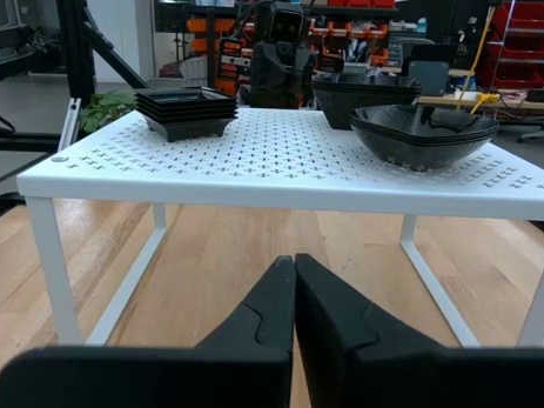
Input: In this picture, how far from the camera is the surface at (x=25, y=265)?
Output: approximately 0.386 m
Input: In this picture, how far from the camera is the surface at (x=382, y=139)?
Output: approximately 0.264 m
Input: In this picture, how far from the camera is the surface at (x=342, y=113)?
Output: approximately 0.365 m
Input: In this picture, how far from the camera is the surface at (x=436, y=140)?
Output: approximately 0.243 m
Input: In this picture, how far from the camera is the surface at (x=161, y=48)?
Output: approximately 3.535 m
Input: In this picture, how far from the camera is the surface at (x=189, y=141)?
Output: approximately 0.296 m
